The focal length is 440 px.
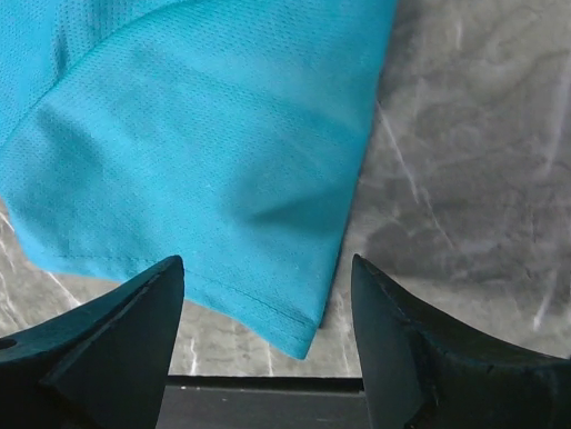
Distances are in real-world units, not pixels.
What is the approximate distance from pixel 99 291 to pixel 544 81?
21.6 centimetres

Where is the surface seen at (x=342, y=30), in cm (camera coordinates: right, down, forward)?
(1.5, -4.7, 11.2)

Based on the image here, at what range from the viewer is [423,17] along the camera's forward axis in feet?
0.352

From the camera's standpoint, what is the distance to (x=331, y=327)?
0.580 feet

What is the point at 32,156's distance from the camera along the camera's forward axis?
171mm

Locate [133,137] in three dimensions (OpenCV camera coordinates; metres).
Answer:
(-0.056, -0.028, 0.160)

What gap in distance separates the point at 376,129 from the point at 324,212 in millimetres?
34

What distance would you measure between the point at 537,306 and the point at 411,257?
1.61 inches

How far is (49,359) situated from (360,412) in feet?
0.525

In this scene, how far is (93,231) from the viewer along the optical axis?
18.6 centimetres

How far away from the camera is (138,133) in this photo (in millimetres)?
158

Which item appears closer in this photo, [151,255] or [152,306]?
[152,306]

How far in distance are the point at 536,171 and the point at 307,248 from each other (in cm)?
7.6

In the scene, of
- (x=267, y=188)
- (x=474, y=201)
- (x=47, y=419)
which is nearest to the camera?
(x=47, y=419)

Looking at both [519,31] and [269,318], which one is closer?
[519,31]

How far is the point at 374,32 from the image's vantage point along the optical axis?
11.1cm

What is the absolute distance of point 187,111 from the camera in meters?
0.146

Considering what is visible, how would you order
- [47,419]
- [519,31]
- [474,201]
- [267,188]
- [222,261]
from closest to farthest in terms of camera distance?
[47,419], [519,31], [474,201], [267,188], [222,261]

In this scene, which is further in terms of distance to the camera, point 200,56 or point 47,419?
point 200,56

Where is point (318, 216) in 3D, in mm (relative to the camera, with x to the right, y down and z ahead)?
(11, 1, 149)

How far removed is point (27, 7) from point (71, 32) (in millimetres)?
26

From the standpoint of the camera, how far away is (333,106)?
0.411ft

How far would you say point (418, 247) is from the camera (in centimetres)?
14.2
